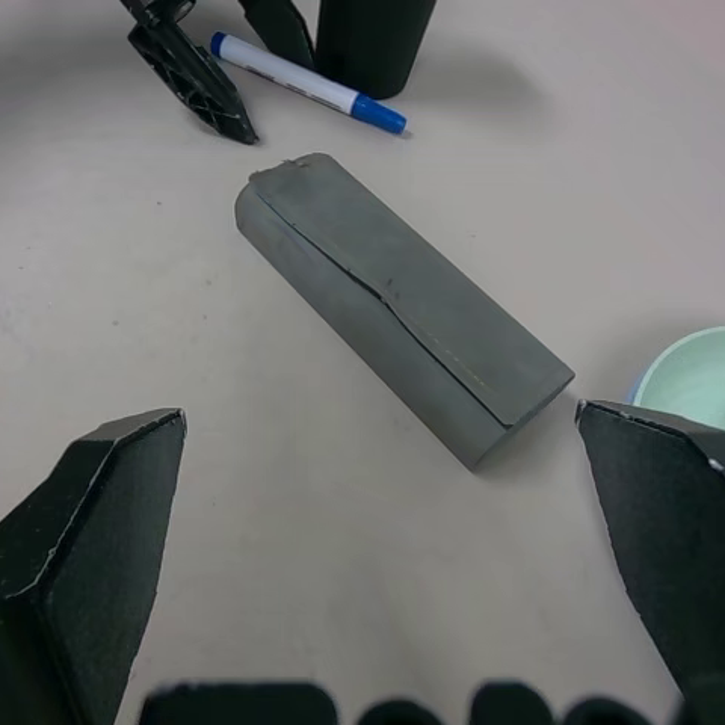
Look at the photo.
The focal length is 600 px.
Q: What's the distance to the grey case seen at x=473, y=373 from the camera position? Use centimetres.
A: About 21.3 cm
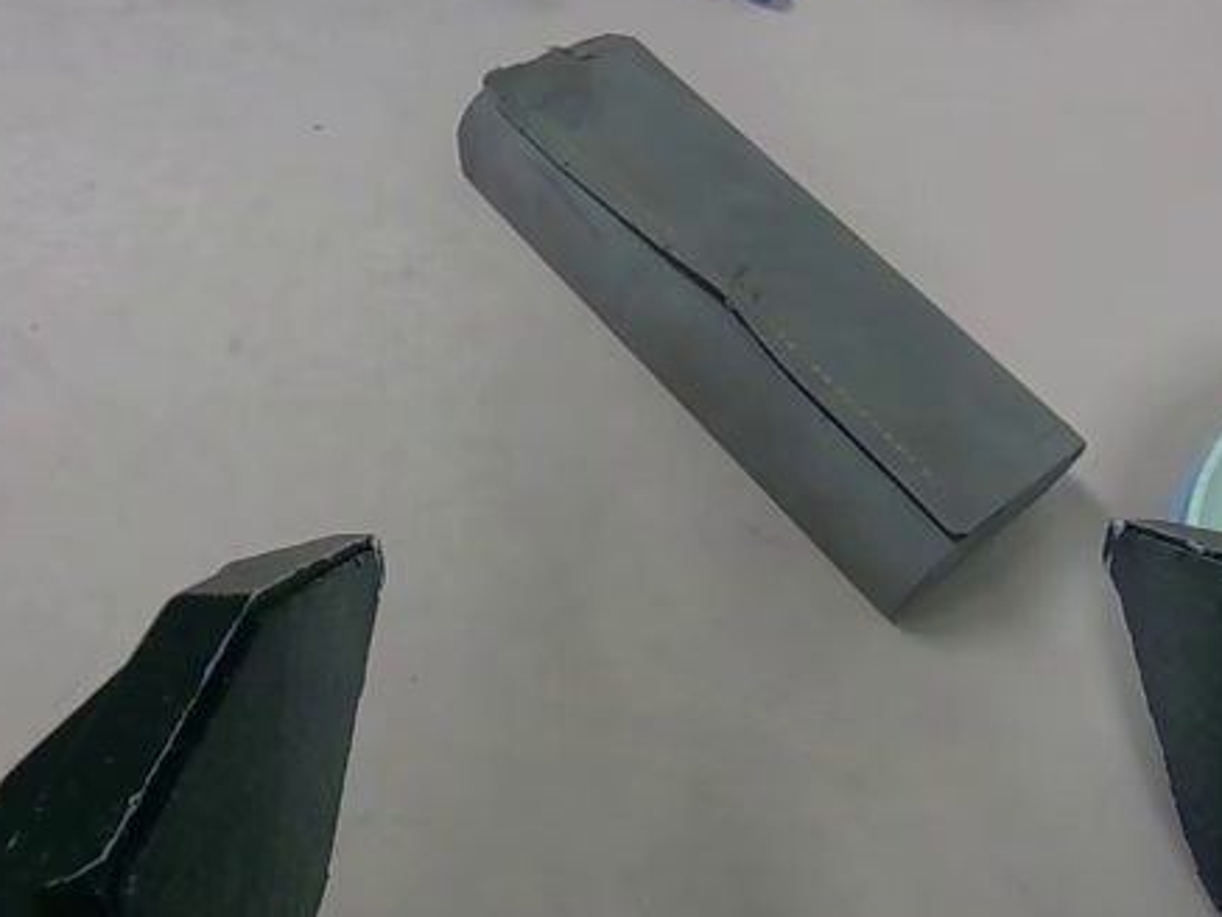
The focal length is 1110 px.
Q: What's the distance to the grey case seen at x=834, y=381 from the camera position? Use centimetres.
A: About 21.8 cm
